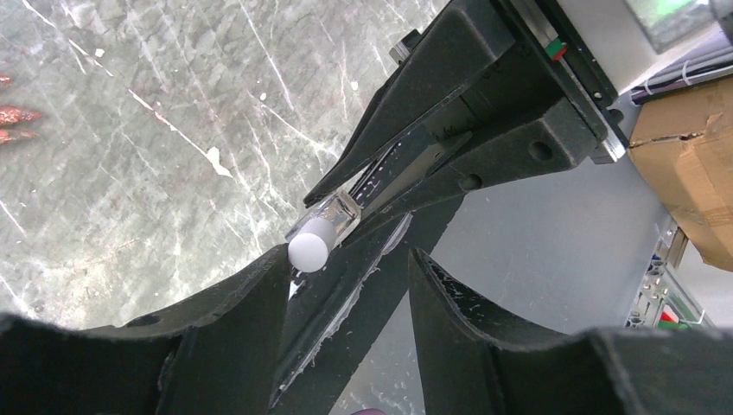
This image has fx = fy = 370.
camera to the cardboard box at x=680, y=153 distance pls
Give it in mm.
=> 569 mm
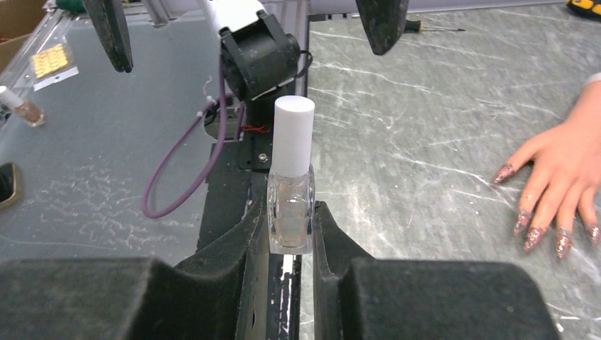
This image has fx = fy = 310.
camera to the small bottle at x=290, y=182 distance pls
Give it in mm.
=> 124 mm
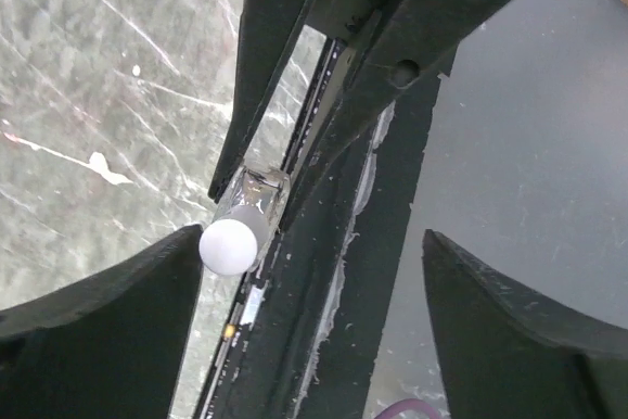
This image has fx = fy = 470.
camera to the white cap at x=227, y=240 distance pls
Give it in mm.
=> 125 mm
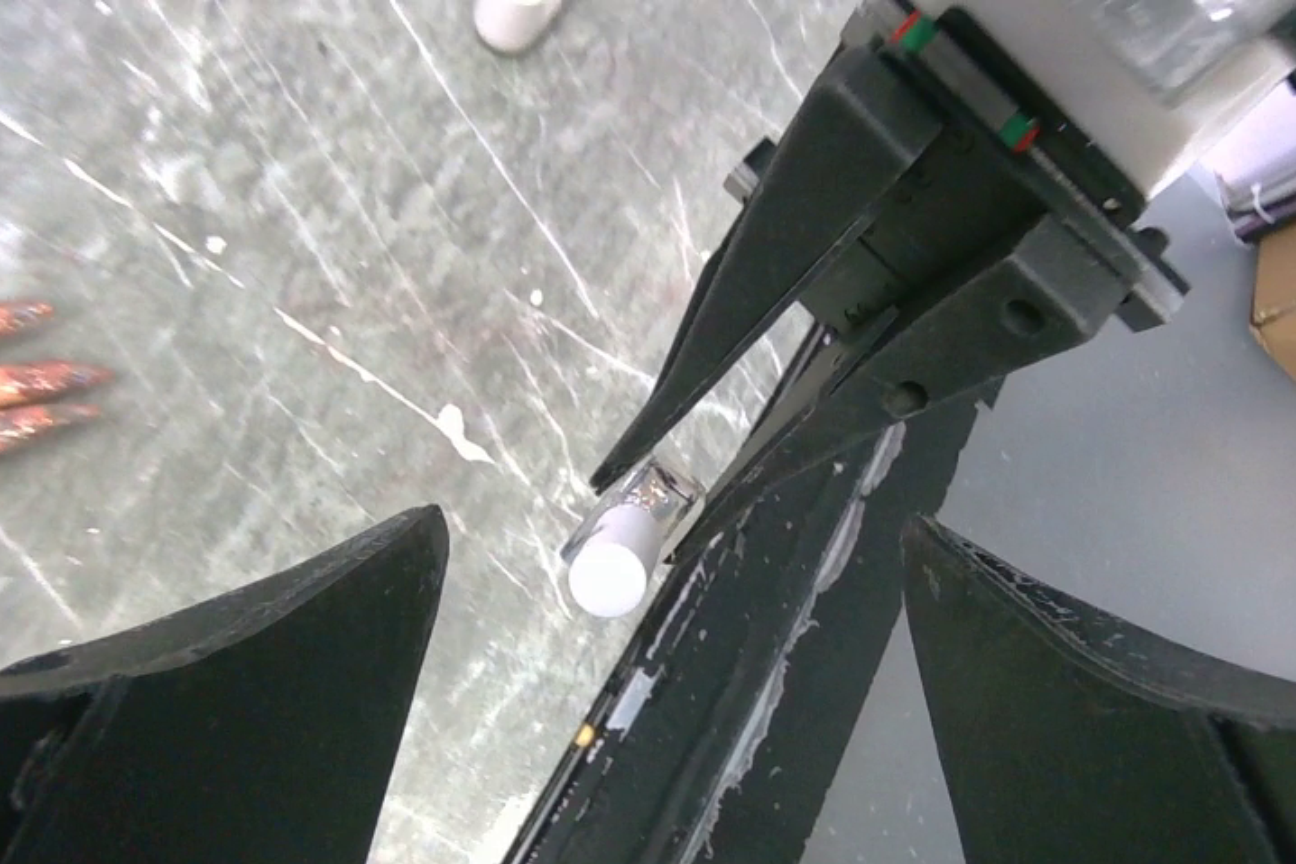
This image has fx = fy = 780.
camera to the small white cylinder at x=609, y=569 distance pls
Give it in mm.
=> 151 mm
